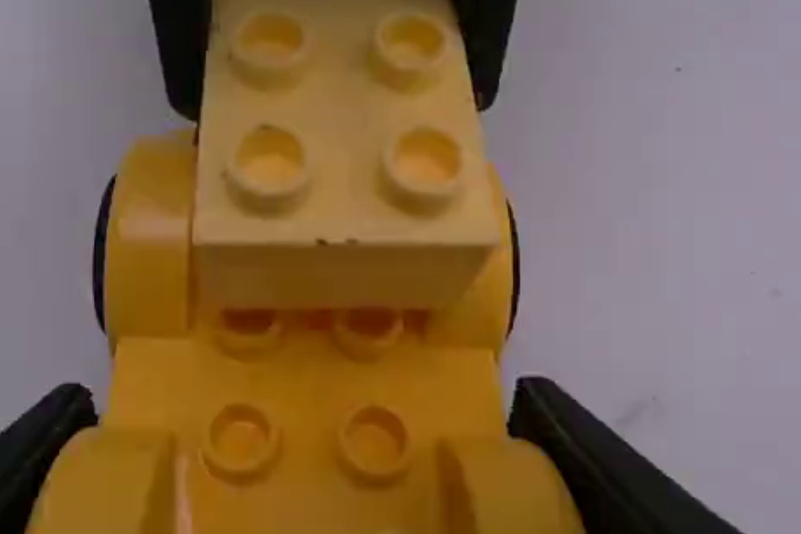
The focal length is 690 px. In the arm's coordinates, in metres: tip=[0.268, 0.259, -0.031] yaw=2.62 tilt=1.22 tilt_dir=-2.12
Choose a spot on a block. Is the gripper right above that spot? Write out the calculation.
Block: at (344, 196)
Going straight down, the gripper lands at: (310, 421)
Offset right in the image ≈ 0.001 m
Offset up in the image ≈ 0.010 m
Image right, in the arm's axes = (cos(yaw), sin(yaw)) = (cos(2.62), sin(2.62)) = (-0.867, 0.498)
Image up, in the arm's axes = (-sin(yaw), cos(yaw)) = (-0.498, -0.867)
Move = offset right · image right + offset up · image up = 0.001 · (-0.867, 0.498) + 0.010 · (-0.498, -0.867) = (-0.006, -0.008) m
Target = tip + move = (0.268, 0.259) + (-0.006, -0.008) = (0.262, 0.251) m
Distance to move = √((-0.006)² + (-0.008)²) = 0.010 m
Lined up (within 0.02 m)? 0.010 < 0.02, so yes
